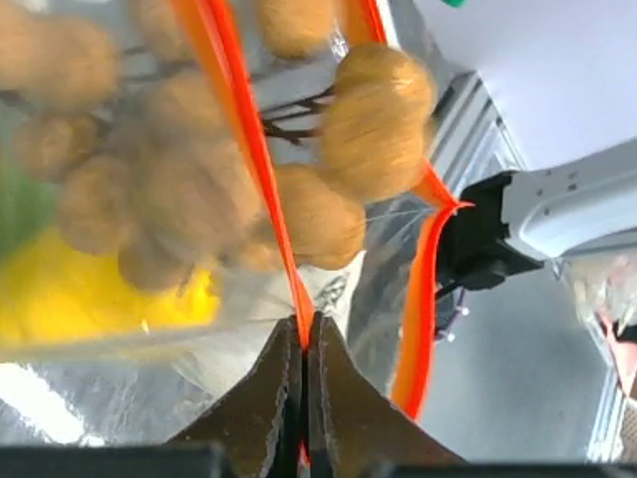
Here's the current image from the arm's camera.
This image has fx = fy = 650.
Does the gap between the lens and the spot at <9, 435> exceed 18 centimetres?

yes

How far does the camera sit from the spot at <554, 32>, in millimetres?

Depth: 763 millimetres.

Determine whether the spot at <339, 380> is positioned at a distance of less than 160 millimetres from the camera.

yes

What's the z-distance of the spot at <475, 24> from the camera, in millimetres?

799 millimetres from the camera.

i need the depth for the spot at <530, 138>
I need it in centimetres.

The spot at <530, 138> sits about 87.3 centimetres away.

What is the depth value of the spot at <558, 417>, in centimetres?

86.8 centimetres, roughly.

